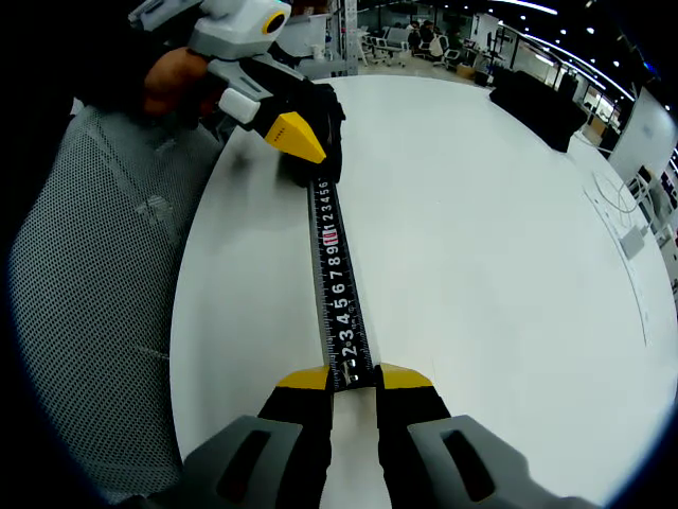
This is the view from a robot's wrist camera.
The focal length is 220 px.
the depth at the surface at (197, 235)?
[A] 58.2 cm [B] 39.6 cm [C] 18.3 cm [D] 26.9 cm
[C] 18.3 cm
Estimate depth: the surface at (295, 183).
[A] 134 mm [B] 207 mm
[B] 207 mm
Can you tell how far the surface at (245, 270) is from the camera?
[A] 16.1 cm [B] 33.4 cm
[A] 16.1 cm
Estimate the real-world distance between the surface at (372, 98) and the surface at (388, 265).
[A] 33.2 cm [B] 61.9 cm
[A] 33.2 cm
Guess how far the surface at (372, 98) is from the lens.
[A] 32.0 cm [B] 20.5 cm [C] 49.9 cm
[A] 32.0 cm
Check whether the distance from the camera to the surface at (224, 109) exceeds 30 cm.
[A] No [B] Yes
[A] No
